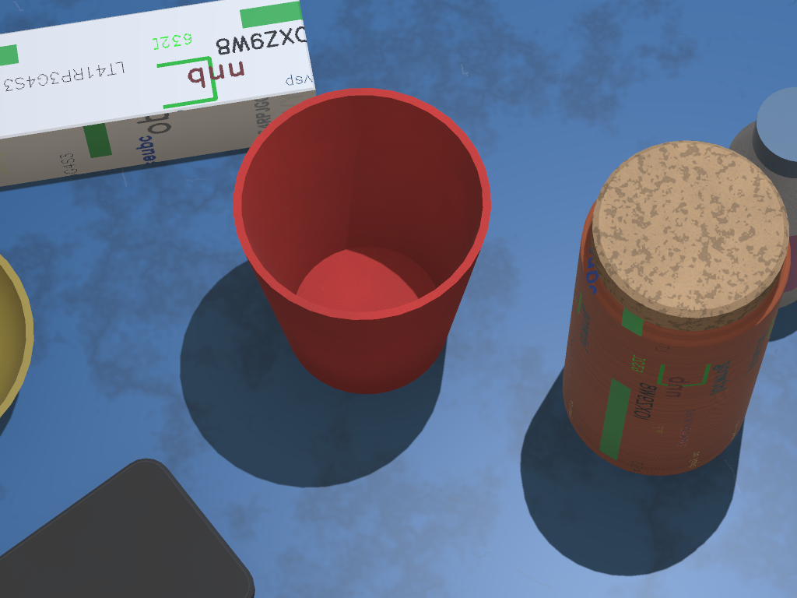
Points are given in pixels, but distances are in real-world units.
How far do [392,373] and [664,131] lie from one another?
0.530 ft

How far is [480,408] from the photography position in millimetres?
1005

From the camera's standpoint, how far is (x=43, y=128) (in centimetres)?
101.0

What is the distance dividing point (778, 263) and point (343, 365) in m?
0.184

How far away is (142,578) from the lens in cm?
96.9

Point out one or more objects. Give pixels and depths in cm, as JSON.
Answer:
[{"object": "cup", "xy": [363, 232], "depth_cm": 102.0}]

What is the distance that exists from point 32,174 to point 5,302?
0.060 meters

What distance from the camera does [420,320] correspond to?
92.7cm

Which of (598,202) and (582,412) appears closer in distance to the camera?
(598,202)

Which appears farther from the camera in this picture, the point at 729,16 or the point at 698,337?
the point at 729,16

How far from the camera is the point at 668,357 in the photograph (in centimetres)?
88.2

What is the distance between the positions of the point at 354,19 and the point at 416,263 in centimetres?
11.5

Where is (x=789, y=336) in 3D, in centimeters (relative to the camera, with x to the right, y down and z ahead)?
(15.2, 1.5, 101.6)

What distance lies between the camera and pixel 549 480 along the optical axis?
39.08 inches

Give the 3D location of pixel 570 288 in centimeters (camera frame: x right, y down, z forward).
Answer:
(6.8, -0.4, 102.5)

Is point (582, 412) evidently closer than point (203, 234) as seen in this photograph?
Yes

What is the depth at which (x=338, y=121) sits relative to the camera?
0.956 metres

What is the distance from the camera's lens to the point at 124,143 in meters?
1.029
